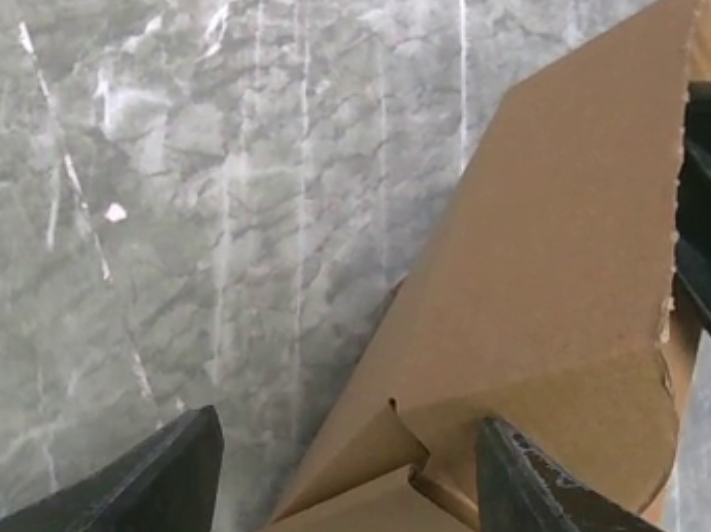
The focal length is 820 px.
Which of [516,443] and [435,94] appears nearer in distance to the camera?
[516,443]

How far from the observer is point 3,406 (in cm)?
22.2

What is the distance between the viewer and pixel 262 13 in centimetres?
29.7

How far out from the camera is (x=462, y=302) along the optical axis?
0.589 ft

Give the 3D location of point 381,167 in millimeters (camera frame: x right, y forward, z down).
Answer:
(10, 312, -37)

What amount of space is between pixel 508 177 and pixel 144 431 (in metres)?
0.129

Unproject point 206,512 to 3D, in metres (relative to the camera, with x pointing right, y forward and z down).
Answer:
(-0.026, 0.140, 0.043)

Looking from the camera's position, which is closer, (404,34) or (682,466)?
(404,34)

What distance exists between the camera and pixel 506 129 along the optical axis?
0.722 ft

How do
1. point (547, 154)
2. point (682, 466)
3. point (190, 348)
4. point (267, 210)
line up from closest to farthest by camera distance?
1. point (547, 154)
2. point (190, 348)
3. point (267, 210)
4. point (682, 466)

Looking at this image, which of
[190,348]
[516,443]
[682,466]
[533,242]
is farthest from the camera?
[682,466]

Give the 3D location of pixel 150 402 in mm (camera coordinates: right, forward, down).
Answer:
(-62, 244, 41)

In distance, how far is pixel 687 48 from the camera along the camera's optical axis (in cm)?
18.1

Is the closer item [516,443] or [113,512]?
[113,512]

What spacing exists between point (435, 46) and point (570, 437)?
228 mm

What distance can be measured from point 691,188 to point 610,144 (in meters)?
0.033

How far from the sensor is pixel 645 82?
183mm

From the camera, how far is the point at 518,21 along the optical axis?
37.4cm

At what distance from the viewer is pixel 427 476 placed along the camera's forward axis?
0.176 metres

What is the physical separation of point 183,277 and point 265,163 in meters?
0.052

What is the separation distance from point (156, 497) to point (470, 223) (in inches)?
4.57

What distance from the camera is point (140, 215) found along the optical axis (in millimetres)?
256

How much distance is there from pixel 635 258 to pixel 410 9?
21.9 cm
